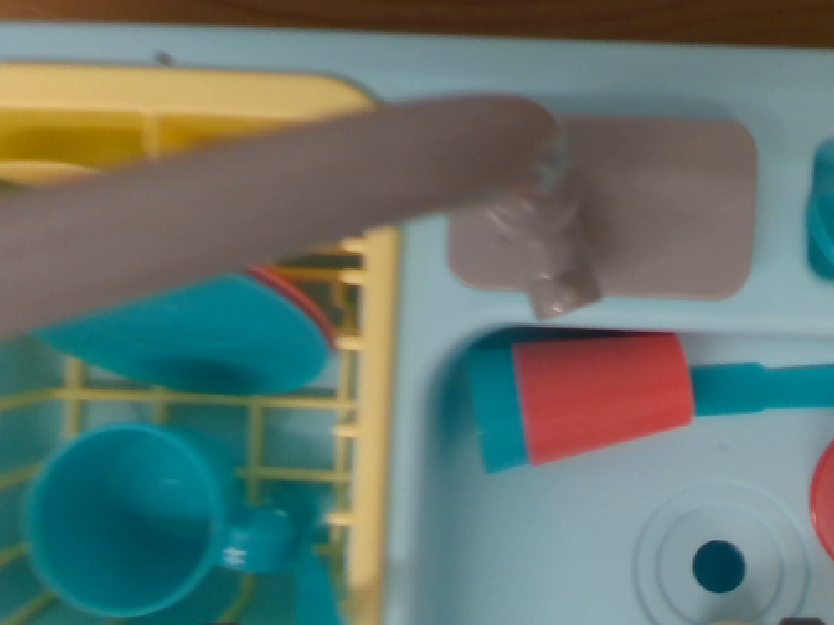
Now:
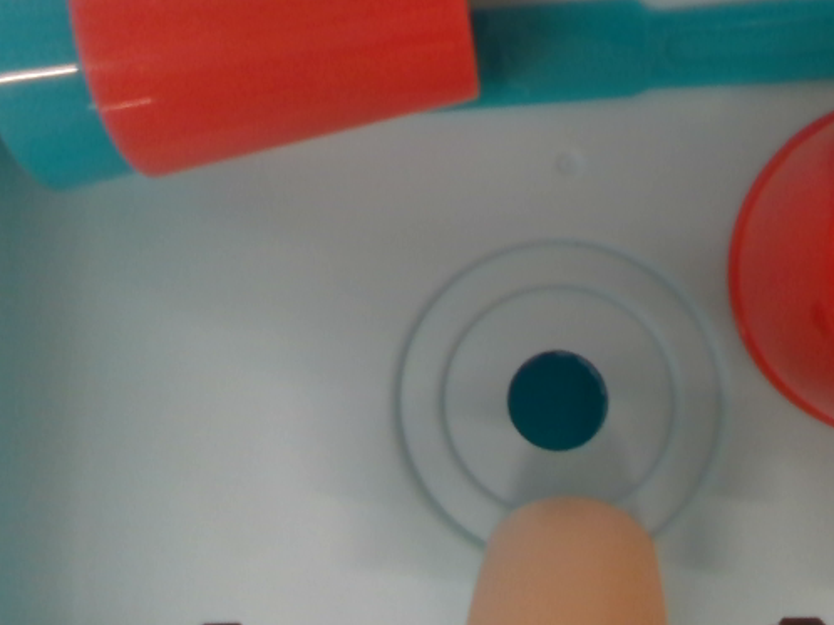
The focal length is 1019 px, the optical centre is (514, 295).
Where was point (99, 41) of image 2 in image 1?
[532, 420]
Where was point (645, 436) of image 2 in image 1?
[767, 586]
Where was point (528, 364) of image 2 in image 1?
[703, 547]
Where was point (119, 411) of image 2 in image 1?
[492, 572]
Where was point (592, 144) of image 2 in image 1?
[737, 434]
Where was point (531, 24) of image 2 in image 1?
[707, 376]
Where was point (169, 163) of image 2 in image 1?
[546, 463]
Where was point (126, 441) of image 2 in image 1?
[495, 588]
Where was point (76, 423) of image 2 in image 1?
[471, 579]
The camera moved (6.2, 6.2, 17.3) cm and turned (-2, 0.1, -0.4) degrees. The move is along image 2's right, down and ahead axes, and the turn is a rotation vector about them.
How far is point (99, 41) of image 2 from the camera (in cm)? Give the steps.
Same point in image 1: (532, 420)
Lens distortion: small
Without the rotation = (532, 420) rotated by (2, -0.1, 0.4) degrees = (529, 384)
Parallax in x = 529 - 99 = 430 px
Pixels from centre = 529 - 514 = 15 px
Depth = (focal length * move right - pixels from centre * move ahead) / parallax = (1019 * 6.2 - 15 * 17.3) / 430 = (6317.8 - 259.5) / 430 = 6058.3 / 430 = 14.1 cm
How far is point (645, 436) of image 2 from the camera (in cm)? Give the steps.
Same point in image 1: (767, 586)
Lens distortion: small
Without the rotation = (767, 586) rotated by (2, -0.1, 0.4) degrees = (761, 550)
Parallax in x = 761 - 645 = 116 px
Pixels from centre = 761 - 514 = 247 px
Depth = (focal length * move right - pixels from centre * move ahead) / parallax = (1019 * 6.2 - 247 * 17.3) / 116 = (6317.8 - 4273.1) / 116 = 2044.7 / 116 = 17.6 cm
